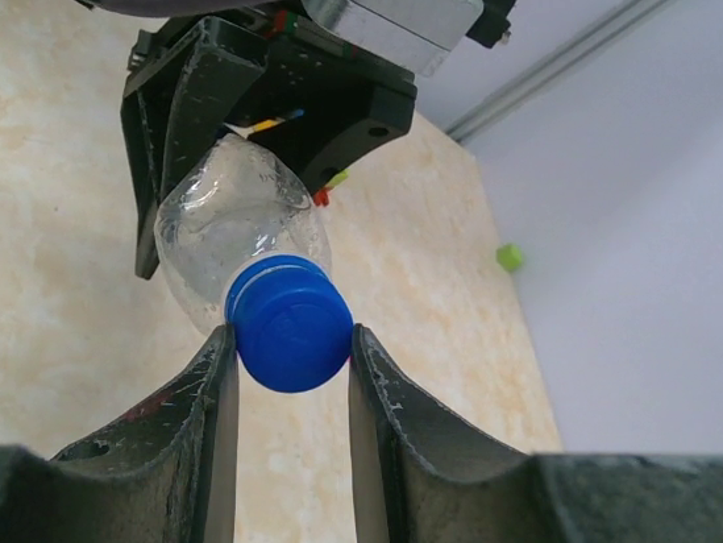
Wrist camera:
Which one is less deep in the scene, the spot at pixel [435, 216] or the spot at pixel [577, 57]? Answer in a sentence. Checking the spot at pixel [435, 216] against the spot at pixel [577, 57], the one with less depth is the spot at pixel [435, 216].
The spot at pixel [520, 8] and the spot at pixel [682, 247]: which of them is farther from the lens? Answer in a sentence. In terms of distance to the camera, between the spot at pixel [520, 8] and the spot at pixel [682, 247] the larger belongs to the spot at pixel [520, 8].
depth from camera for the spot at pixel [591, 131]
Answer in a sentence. Looking through the camera, the spot at pixel [591, 131] is about 828 millimetres away.
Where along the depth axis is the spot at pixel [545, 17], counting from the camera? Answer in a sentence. From where the picture was taken, the spot at pixel [545, 17] is about 824 millimetres away.
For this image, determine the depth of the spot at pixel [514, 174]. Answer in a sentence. The spot at pixel [514, 174] appears at a camera distance of 898 millimetres.
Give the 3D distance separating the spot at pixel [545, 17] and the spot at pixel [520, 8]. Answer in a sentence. The distance from the spot at pixel [545, 17] to the spot at pixel [520, 8] is 45 millimetres.
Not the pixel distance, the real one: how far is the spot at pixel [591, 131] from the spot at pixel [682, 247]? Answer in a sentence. The distance separating the spot at pixel [591, 131] and the spot at pixel [682, 247] is roughly 220 millimetres.
